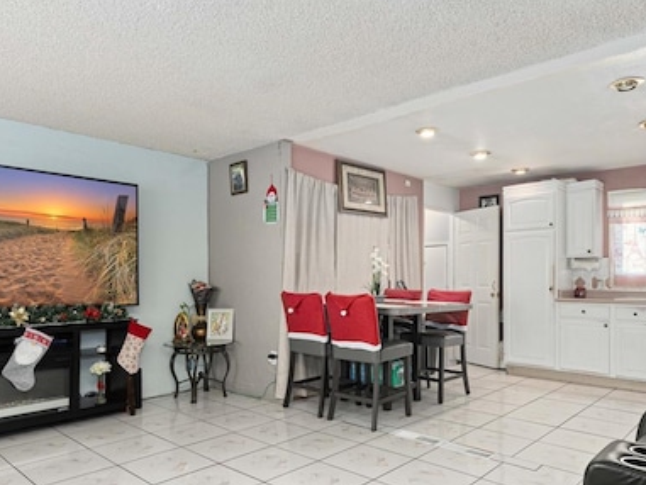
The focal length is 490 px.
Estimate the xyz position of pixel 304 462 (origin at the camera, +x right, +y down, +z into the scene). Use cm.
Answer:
(-11, 135, 293)

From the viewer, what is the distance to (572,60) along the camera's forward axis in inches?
113

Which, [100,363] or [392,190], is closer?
[100,363]

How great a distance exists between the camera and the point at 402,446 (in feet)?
10.4

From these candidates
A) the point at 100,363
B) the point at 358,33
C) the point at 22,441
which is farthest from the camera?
the point at 100,363

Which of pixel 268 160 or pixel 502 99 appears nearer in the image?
pixel 502 99

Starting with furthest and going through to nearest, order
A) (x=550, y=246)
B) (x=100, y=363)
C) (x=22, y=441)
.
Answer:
1. (x=550, y=246)
2. (x=100, y=363)
3. (x=22, y=441)

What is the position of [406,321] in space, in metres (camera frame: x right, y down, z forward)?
(0.81, 0.77, 4.71)

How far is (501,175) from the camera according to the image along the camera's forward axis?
20.1 feet

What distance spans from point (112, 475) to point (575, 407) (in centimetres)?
370

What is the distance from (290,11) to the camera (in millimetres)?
2409

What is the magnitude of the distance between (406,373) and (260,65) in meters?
2.53

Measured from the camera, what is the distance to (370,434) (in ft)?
11.3

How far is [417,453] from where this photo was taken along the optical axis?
10.0ft

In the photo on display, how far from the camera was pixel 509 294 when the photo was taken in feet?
19.1

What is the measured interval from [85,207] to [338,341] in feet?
7.78

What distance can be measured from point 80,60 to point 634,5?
9.49 ft

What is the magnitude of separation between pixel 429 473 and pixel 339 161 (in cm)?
335

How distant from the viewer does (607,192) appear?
5.72 m

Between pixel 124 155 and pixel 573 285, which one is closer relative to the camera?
pixel 124 155

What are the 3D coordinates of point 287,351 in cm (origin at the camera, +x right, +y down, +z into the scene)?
(-32, 101, 442)

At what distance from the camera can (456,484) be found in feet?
8.44

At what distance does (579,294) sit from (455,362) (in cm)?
161
